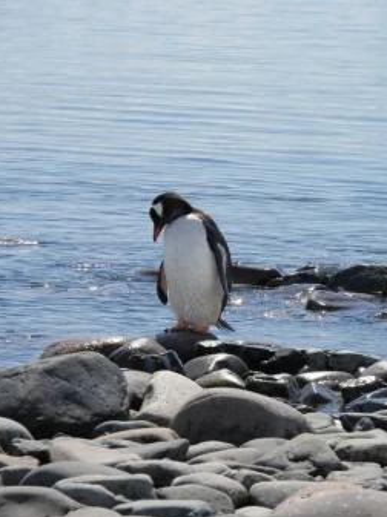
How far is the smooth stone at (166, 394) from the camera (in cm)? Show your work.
Edge pixels: (178, 373), (160, 425)
Physical span ≈ 22.2 cm
Span in the image = √((178 − 160)² + (425 − 373)²) = 55 px
Focal length ≈ 3660 px
Depth = focal length × physical span / span in the image = 3660 × 22.2 / 55 = 1477.3 cm
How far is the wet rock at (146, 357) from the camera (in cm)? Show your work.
Edge pixels: (110, 355), (182, 367)
Physical span ≈ 33.8 cm
Span in the image = √((182 − 110)² + (367 − 355)²) = 73 px
Depth = focal length × physical span / span in the image = 3660 × 33.8 / 73 = 1694.6 cm
